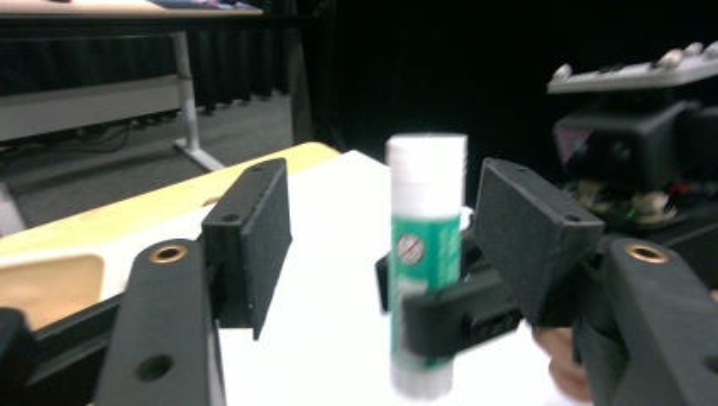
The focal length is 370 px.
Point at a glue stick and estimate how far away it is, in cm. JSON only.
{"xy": [425, 156], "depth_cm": 11.3}
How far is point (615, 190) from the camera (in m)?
0.16
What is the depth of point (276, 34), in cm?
248.1
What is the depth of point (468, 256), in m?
0.16
